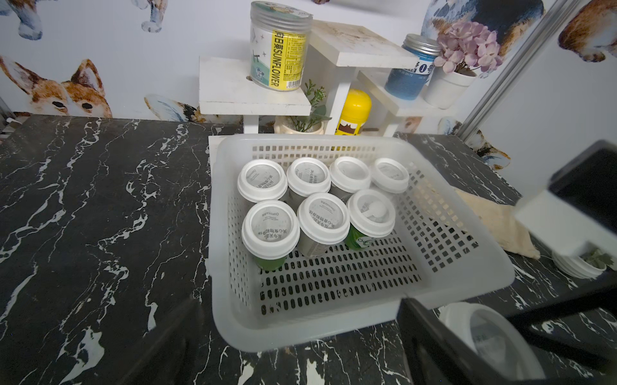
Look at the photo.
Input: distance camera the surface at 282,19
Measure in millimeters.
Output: ~263 mm.
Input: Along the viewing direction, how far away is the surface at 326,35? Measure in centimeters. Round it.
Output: ~30 cm.
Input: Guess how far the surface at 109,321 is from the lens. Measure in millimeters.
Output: ~237 mm.
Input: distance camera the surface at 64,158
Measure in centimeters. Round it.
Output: ~37 cm.
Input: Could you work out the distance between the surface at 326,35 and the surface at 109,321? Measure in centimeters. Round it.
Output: ~42 cm.
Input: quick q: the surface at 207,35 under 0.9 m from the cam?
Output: Yep.
